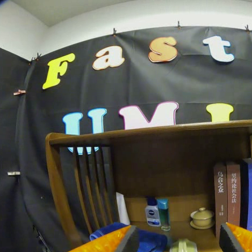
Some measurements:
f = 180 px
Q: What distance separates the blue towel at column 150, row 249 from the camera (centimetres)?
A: 32.9 cm
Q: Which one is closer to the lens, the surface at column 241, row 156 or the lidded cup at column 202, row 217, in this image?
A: The lidded cup at column 202, row 217
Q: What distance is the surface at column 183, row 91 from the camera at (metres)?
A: 0.990 m
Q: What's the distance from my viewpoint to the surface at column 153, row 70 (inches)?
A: 42.3 in
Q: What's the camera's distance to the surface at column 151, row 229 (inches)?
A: 20.5 in
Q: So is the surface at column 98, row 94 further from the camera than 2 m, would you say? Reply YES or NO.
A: NO
